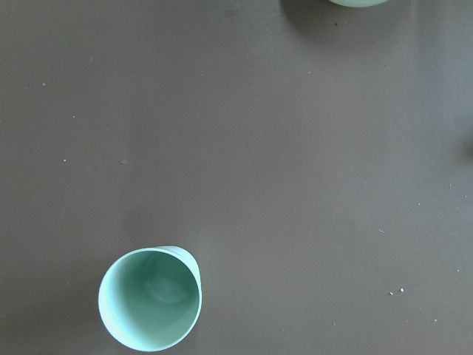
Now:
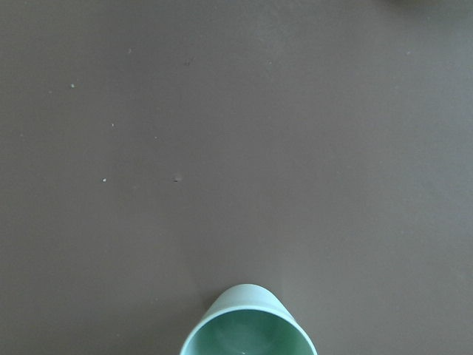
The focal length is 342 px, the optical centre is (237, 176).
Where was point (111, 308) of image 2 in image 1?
[64, 262]
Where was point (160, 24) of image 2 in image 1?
[116, 40]
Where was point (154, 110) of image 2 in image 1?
[107, 107]
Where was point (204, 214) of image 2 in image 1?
[142, 190]
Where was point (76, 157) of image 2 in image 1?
[43, 141]
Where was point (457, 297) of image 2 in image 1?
[336, 264]
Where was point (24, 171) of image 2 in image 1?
[1, 150]
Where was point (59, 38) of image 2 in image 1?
[35, 46]
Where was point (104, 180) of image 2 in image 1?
[64, 160]
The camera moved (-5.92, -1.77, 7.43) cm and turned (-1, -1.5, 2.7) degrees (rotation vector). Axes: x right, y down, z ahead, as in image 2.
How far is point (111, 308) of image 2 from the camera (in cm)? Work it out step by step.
Same point in image 1: (64, 262)
Lens distortion: small
Corrected for the turn = (64, 262) rotated by (1, 1.5, -2.7) degrees = (80, 262)
Disparity in y = 262 − 308 = -46 px
Pixels from centre = 262 − 176 = 86 px
Depth = (focal length × move down − pixels from centre × move ahead) ÷ disparity = (342 × (-1.77) − 86 × 7.43) ÷ (-46) = (-605.34 − 638.98) ÷ (-46) = -1244.32 ÷ (-46) = 27.1 cm
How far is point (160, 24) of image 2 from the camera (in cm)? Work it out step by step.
Same point in image 1: (116, 40)
Lens distortion: small
Corrected for the turn = (116, 40) rotated by (1, 1.5, -2.7) degrees = (119, 40)
Disparity in x = 119 − 160 = -41 px
Pixels from centre = 119 − 237 = -118 px
Depth = (focal length × move right − pixels from centre × move ahead) ÷ disparity = (342 × (-5.92) − (-118) × 7.43) ÷ (-41) = (-2024.64 − (-876.74)) ÷ (-41) = -1147.9 ÷ (-41) = 28.0 cm
